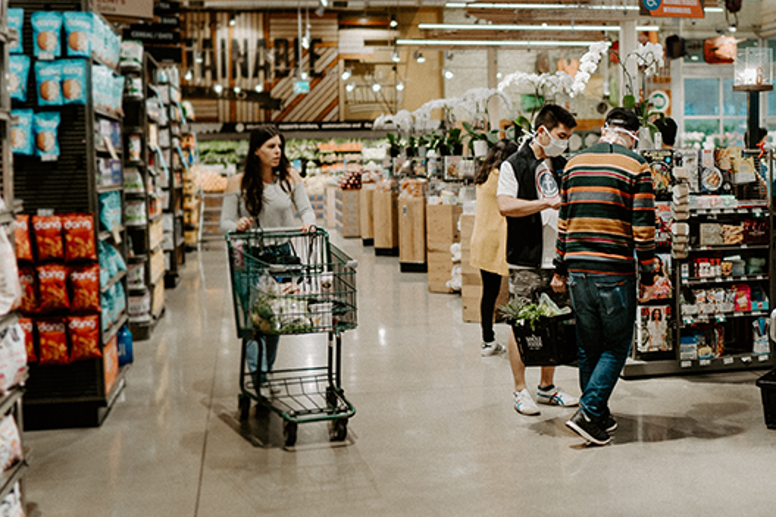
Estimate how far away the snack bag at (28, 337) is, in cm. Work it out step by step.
Edge pixels: (24, 316), (36, 363)
True size ~ 25.8 cm
Apparent size = sqrt((36 - 24)**2 + (363 - 316)**2) = 49 px
Focal length ~ 920 px
Depth = focal length * true size / apparent size = 920 * 25.8 / 49 = 484.4 cm
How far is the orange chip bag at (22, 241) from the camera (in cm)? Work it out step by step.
Edge pixels: (20, 214), (25, 261)
True size ~ 25.8 cm
Apparent size = sqrt((25 - 20)**2 + (261 - 214)**2) = 47 px
Depth = focal length * true size / apparent size = 920 * 25.8 / 47 = 505.0 cm
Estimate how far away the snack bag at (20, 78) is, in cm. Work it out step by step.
Edge pixels: (19, 54), (19, 101)
True size ~ 25.6 cm
Apparent size = 101 - 54 = 47 px
Depth = focal length * true size / apparent size = 920 * 25.6 / 47 = 501.1 cm
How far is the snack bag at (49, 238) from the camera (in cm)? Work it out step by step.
Edge pixels: (47, 215), (47, 260)
True size ~ 24.7 cm
Apparent size = 260 - 215 = 45 px
Depth = focal length * true size / apparent size = 920 * 24.7 / 45 = 505.0 cm
